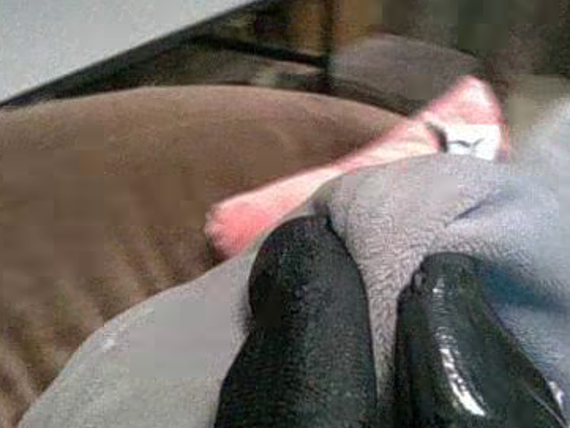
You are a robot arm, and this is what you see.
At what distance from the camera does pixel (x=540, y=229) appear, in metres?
0.093 m

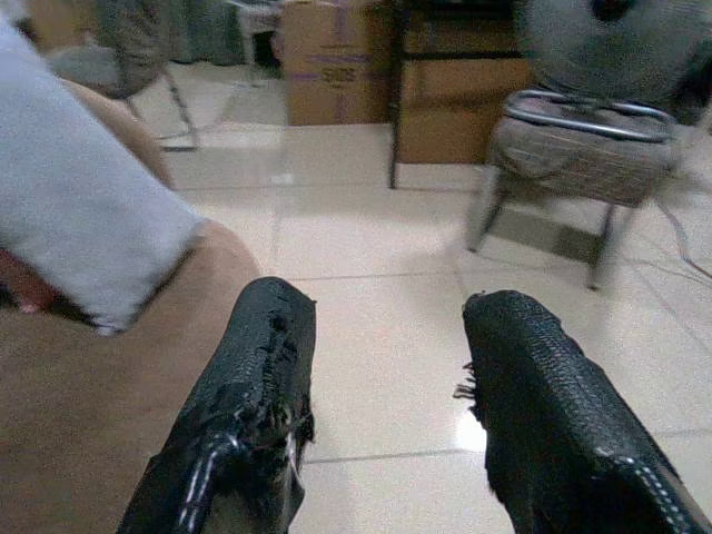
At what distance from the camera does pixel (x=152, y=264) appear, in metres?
0.635 m

